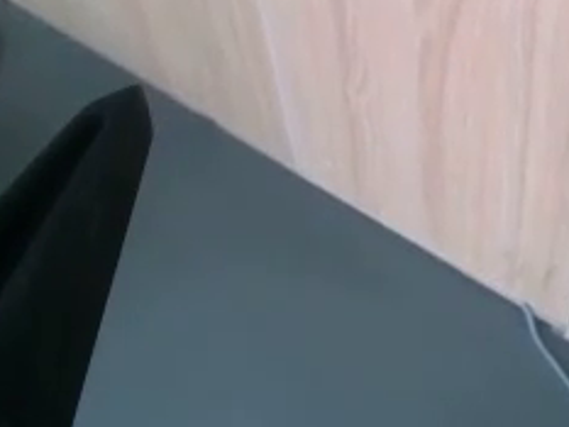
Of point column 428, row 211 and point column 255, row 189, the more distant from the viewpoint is point column 255, row 189.
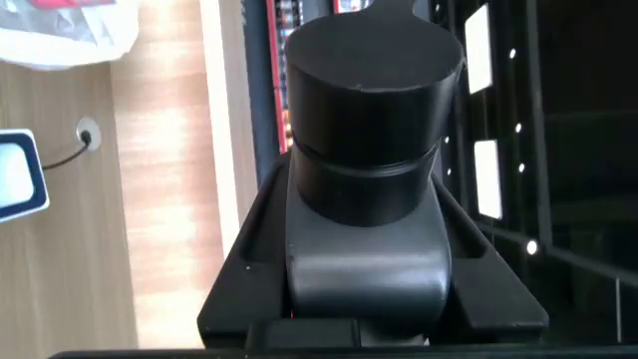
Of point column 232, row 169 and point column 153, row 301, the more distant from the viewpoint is point column 153, row 301.
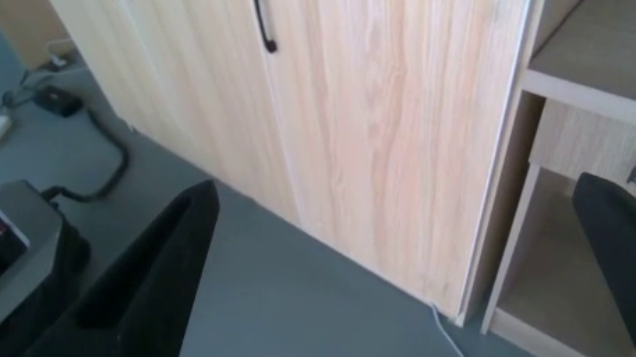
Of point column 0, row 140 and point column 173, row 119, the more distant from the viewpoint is point column 0, row 140.
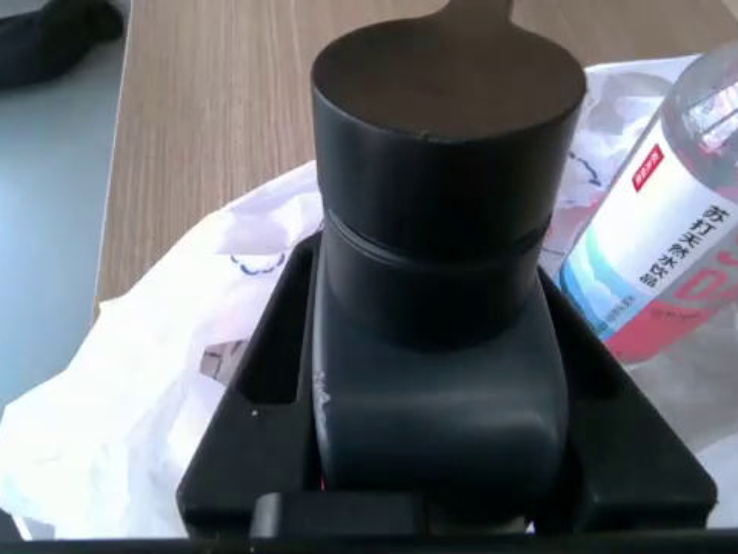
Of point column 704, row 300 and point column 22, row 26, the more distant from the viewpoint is point column 22, row 26.
